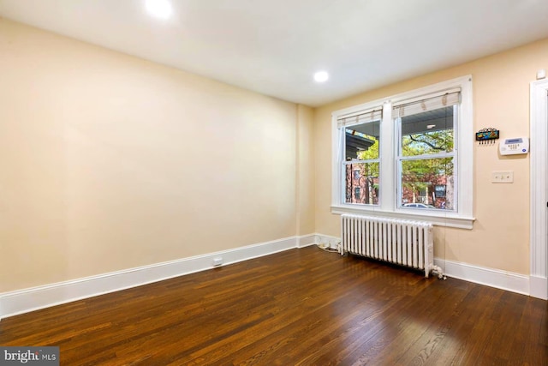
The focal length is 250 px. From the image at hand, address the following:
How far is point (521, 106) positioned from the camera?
2.70 meters

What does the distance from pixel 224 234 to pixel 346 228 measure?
199cm

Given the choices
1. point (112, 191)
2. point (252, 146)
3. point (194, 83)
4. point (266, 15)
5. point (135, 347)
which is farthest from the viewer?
point (252, 146)

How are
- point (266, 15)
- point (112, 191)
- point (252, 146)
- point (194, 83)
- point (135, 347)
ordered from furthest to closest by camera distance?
1. point (252, 146)
2. point (194, 83)
3. point (112, 191)
4. point (266, 15)
5. point (135, 347)

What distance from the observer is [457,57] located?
295 centimetres

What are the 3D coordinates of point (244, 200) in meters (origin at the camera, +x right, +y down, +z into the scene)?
(-0.47, 0.28, 3.95)

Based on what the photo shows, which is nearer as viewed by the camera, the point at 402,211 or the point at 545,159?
the point at 545,159

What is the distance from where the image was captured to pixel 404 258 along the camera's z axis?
11.1 feet

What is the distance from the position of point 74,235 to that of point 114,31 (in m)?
2.12

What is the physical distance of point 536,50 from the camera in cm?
262

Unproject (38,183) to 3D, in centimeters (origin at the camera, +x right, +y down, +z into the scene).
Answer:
(-231, 0, 241)

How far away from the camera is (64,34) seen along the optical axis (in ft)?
8.23

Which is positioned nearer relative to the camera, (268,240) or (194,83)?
(194,83)

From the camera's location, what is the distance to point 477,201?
2.99 meters

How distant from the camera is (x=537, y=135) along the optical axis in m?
2.58

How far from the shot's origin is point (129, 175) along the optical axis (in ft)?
9.53

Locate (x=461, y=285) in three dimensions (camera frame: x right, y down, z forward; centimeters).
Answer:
(222, 121, 292)

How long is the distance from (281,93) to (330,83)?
32.8 inches

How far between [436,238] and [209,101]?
3681mm

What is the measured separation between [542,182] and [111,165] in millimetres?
4635

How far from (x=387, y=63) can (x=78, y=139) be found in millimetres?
3674

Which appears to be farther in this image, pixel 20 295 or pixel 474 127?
pixel 474 127

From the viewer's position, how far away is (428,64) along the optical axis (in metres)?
3.12
